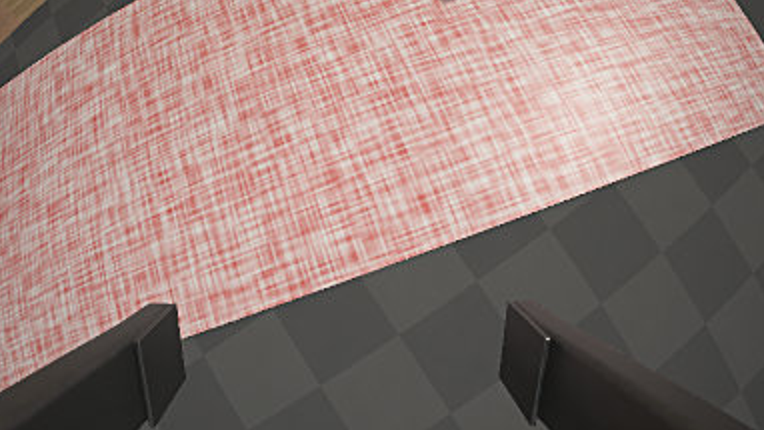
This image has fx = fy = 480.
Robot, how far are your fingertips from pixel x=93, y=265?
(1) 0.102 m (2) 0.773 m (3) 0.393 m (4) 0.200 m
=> (4)
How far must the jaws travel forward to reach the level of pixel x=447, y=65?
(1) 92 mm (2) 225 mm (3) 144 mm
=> (3)
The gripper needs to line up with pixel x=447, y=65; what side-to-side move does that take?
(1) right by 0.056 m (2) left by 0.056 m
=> (1)
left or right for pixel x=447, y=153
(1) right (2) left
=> (1)
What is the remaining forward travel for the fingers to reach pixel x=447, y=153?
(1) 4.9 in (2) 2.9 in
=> (1)
